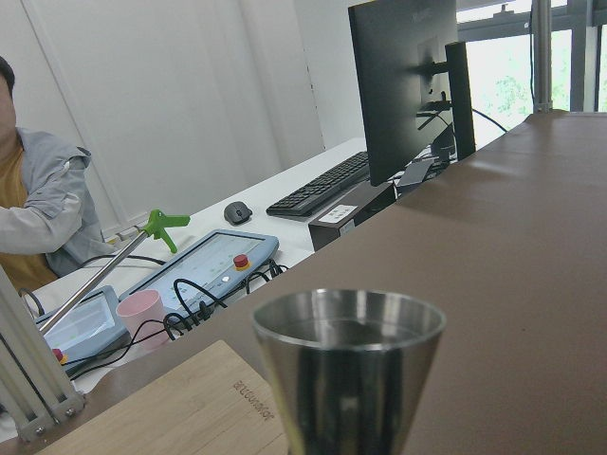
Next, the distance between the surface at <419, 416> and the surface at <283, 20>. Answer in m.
2.08

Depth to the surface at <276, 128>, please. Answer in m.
2.50

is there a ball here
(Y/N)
N

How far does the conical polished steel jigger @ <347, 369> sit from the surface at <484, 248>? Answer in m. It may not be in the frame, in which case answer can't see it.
0.58

